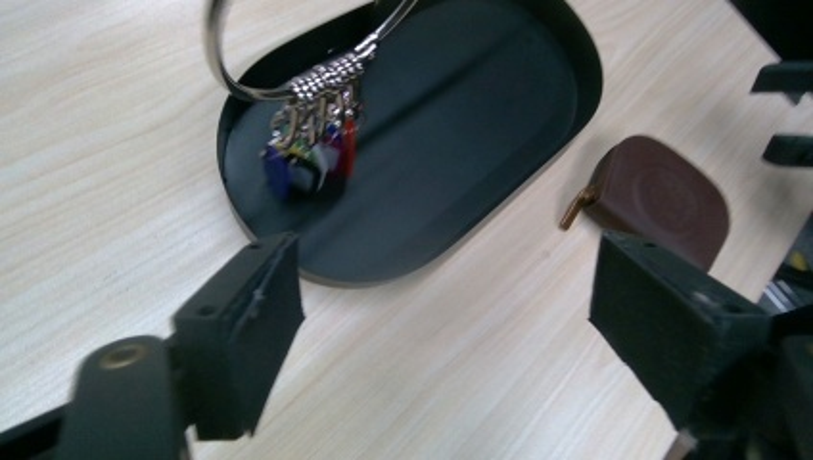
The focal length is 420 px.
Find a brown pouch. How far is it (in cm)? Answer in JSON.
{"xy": [647, 196], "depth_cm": 29.6}
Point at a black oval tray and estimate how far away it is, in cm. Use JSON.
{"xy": [482, 81], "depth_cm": 31.1}
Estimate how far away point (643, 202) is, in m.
0.294
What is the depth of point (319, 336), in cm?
23.2
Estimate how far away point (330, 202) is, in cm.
25.3
